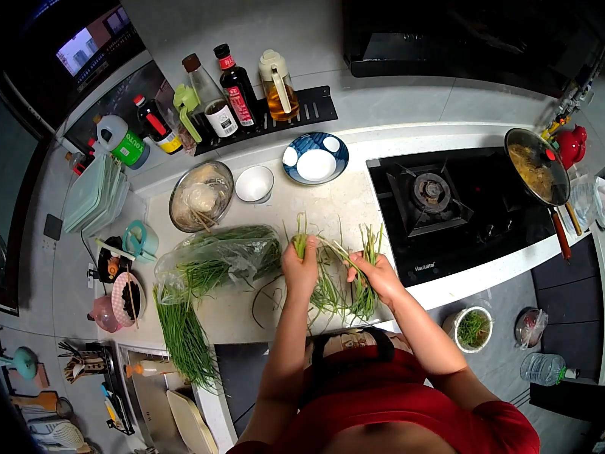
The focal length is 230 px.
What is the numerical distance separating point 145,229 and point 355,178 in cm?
77.9

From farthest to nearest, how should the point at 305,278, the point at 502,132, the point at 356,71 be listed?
the point at 502,132, the point at 356,71, the point at 305,278

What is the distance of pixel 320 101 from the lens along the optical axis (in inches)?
22.37

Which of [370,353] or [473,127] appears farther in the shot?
[473,127]

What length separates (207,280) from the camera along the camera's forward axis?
0.623 metres

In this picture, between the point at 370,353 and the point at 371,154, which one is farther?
the point at 371,154

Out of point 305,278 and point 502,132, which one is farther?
point 502,132

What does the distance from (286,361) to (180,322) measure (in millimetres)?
445

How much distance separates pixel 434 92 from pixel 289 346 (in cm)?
80.0

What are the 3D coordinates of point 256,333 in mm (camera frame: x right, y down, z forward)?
(-139, 309, 625)

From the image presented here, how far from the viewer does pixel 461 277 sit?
0.581 meters

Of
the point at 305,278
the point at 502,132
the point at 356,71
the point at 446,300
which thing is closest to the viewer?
the point at 305,278

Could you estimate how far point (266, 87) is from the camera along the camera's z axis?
509 mm

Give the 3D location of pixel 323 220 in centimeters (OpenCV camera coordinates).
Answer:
(6.2, -1.9, 70.9)

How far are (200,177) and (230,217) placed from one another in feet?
0.806

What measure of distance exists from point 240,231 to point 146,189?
1.791 feet

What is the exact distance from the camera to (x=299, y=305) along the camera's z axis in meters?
0.382

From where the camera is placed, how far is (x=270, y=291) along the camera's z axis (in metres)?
0.655

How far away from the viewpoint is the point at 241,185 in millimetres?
735

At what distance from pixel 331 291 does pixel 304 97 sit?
0.547 metres

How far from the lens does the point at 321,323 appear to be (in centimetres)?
60.2

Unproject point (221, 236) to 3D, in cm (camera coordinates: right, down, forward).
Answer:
(-23.6, 2.6, 65.0)

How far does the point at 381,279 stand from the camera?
0.378 metres
